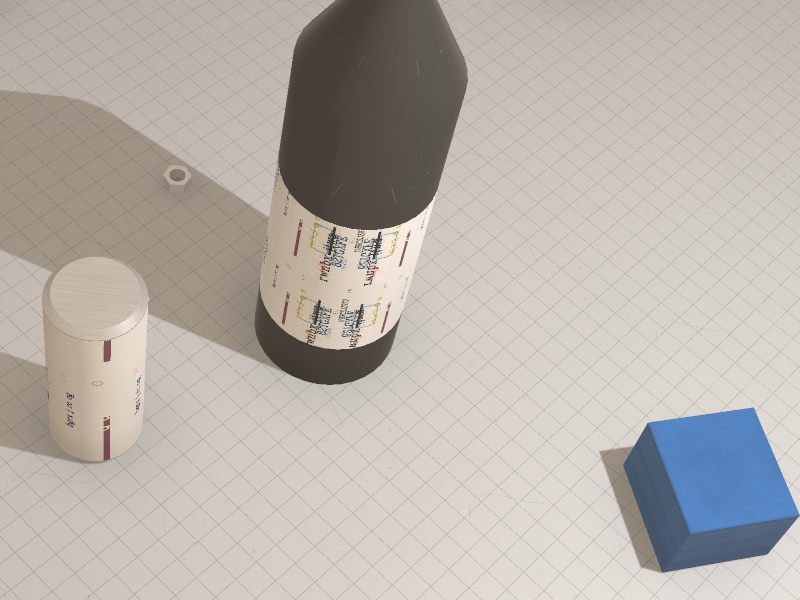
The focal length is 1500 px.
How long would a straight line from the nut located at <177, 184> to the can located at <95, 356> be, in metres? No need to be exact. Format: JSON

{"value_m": 0.23}

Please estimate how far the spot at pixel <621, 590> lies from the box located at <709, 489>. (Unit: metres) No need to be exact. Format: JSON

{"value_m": 0.08}

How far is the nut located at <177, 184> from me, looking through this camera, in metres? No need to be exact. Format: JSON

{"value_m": 0.97}

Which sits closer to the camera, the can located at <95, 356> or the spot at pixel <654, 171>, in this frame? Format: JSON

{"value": "can located at <95, 356>"}

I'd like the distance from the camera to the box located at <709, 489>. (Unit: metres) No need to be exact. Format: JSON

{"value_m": 0.85}

